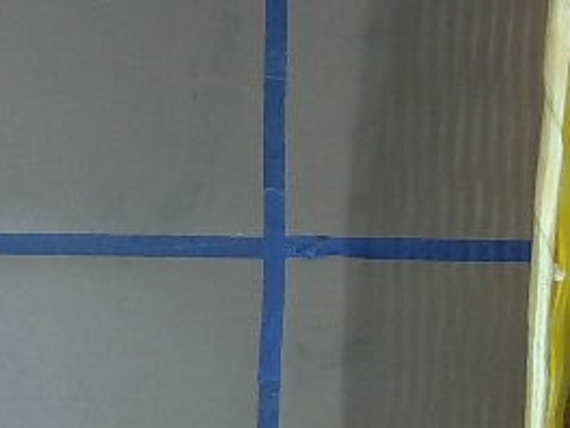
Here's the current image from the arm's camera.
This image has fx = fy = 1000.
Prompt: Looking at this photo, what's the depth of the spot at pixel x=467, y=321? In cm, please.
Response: Roughly 46.4 centimeters from the viewpoint.

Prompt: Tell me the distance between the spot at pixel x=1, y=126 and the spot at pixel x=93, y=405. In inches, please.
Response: About 5.3 inches, straight-line.

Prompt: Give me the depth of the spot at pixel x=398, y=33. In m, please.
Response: That's 0.458 meters.

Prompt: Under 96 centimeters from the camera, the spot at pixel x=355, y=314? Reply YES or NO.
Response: YES

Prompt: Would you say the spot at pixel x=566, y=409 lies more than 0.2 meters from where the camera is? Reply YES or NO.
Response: YES

